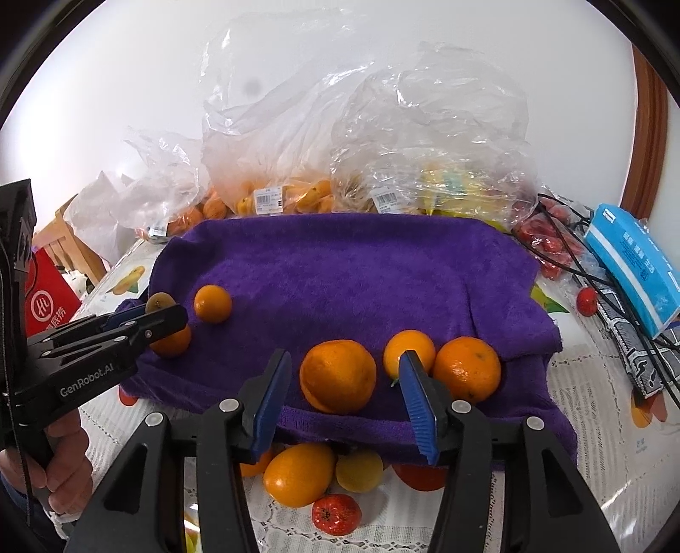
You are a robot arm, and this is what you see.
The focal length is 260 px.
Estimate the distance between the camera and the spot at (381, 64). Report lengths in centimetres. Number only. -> 16.9
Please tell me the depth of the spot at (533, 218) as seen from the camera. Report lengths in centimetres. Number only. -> 23.5
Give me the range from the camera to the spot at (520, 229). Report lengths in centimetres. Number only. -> 23.6
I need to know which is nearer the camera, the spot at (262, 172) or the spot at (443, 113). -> spot at (443, 113)
